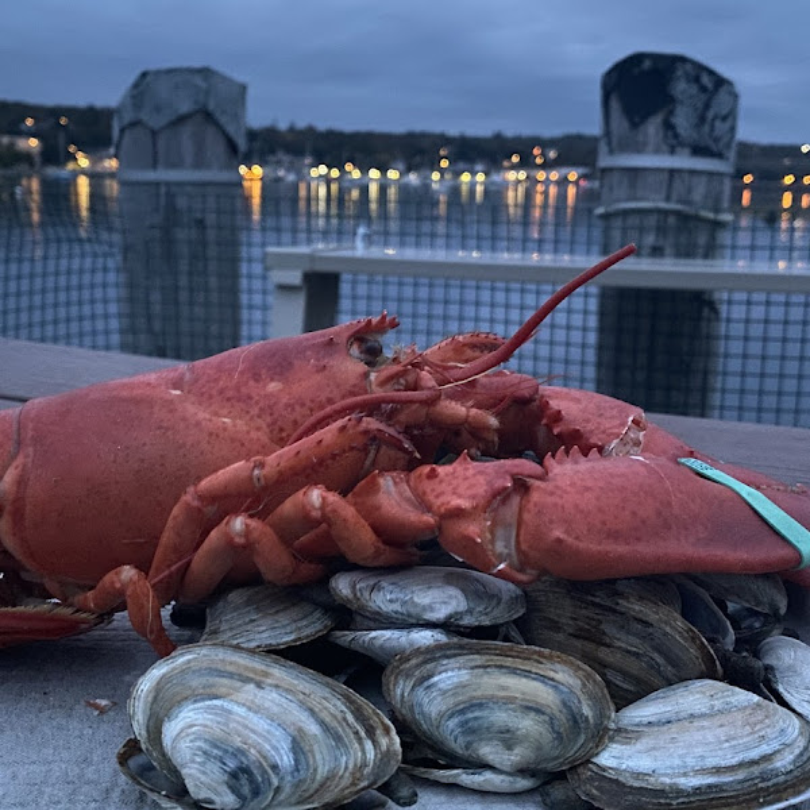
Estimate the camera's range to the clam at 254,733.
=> Estimated at 385 millimetres.
